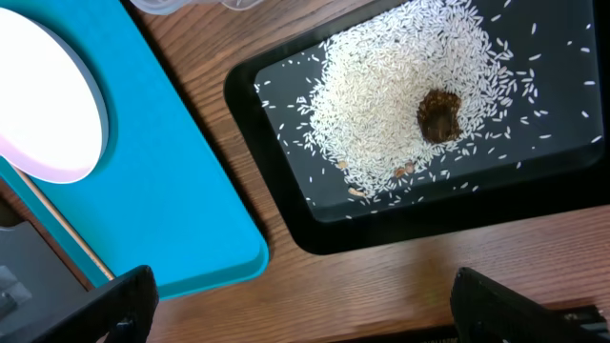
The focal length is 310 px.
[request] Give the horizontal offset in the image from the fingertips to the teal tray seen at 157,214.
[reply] Left: 7.1 in.
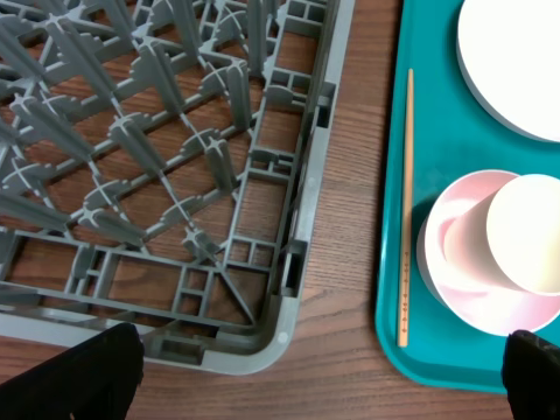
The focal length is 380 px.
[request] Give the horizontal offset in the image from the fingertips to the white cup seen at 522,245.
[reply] Right: 4.8 in.
